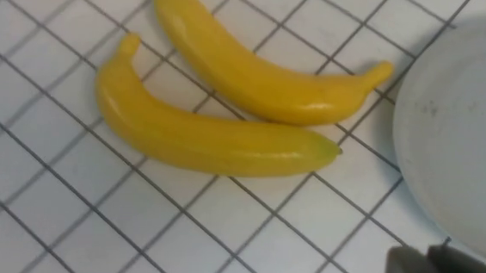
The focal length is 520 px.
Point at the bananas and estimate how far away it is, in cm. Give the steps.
Pixel: (205, 131)
Edge pixels: (97, 71), (289, 175)
Span in the image = √((289 − 97)² + (175 − 71)²) = 218 px
Real span ≈ 14.8 cm
Distance = focal length × real span / span in the image = 520 × 14.8 / 218 = 35.3 cm
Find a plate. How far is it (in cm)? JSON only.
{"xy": [462, 145], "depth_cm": 35.9}
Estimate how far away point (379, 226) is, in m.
0.346
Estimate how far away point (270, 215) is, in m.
0.352
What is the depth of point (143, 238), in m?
0.350
